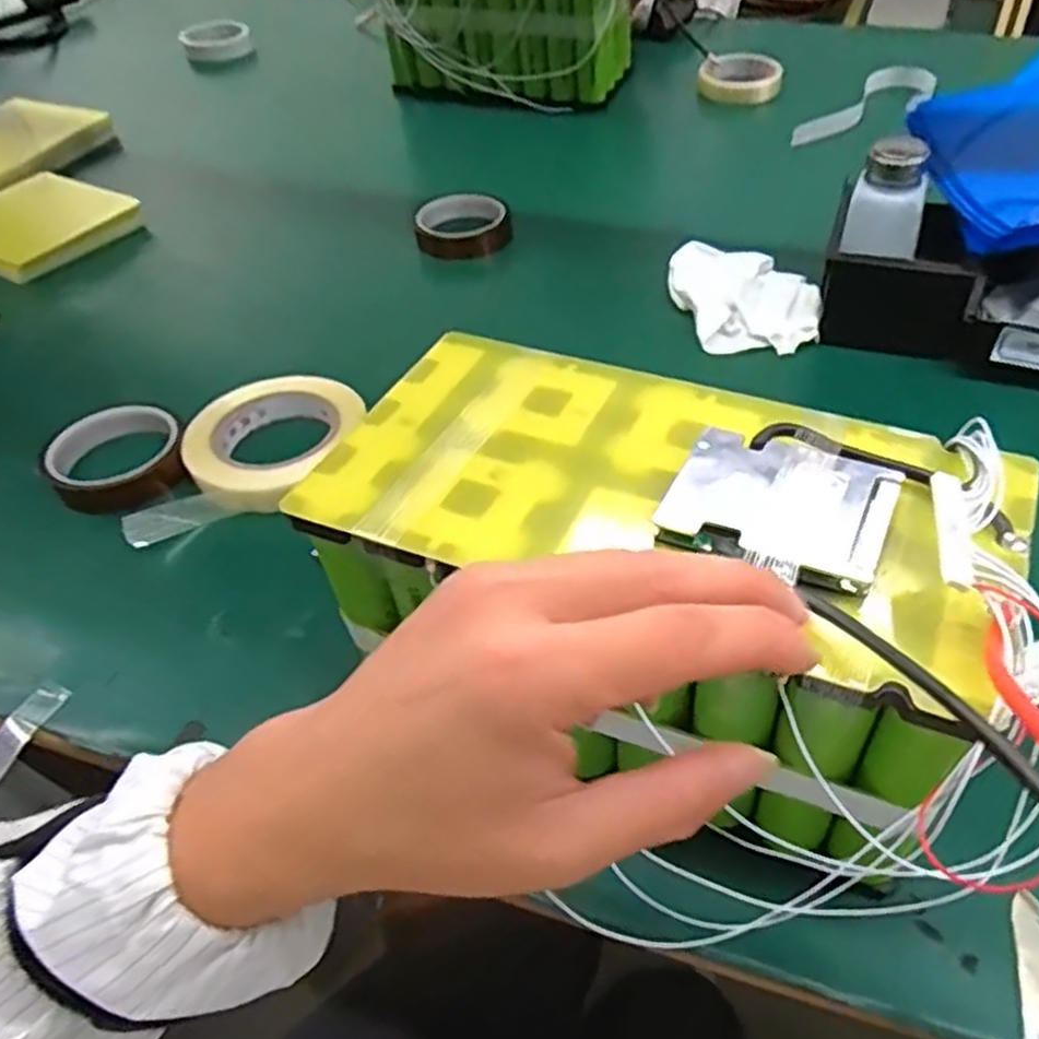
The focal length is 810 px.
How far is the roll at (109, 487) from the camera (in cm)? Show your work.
Endpoints: (41, 466), (184, 467)
Physical size ≈ 9.9 cm
Size in the image = √((184 - 41)² + (467 - 466)²) = 143 px
Depth = focal length × physical size / size in the image = 810 × 9.9 / 143 = 56.1 cm
